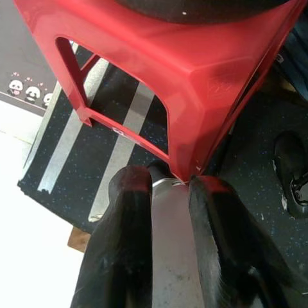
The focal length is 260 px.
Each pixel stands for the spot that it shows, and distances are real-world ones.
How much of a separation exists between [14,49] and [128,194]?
788 millimetres

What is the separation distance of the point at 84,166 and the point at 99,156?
0.047m

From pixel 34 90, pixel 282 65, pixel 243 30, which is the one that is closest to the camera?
pixel 243 30

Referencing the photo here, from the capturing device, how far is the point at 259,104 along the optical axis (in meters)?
0.661

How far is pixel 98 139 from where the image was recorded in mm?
664

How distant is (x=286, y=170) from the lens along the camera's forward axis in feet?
2.013

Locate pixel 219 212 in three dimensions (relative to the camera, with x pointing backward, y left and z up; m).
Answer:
(-0.070, -0.018, -0.016)

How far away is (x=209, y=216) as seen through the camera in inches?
2.76

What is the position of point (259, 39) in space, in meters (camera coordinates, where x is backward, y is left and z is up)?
(-0.215, -0.088, 0.096)

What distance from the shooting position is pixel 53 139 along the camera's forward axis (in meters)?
0.680

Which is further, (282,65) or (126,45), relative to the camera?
(282,65)

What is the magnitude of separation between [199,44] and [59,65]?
0.826 feet

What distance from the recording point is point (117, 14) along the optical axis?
0.699 ft

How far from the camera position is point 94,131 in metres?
0.666

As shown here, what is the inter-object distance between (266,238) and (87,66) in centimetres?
56.9

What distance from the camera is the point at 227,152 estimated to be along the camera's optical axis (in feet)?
2.161

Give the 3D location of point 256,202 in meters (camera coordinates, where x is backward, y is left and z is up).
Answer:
(-0.648, -0.257, -0.121)

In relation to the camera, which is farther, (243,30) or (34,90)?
(34,90)

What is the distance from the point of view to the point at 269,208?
0.645m

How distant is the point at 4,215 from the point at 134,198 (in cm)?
77.2

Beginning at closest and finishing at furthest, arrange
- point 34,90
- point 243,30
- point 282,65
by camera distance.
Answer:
point 243,30
point 282,65
point 34,90

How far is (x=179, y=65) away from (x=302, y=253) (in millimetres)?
630

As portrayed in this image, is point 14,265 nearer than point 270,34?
No
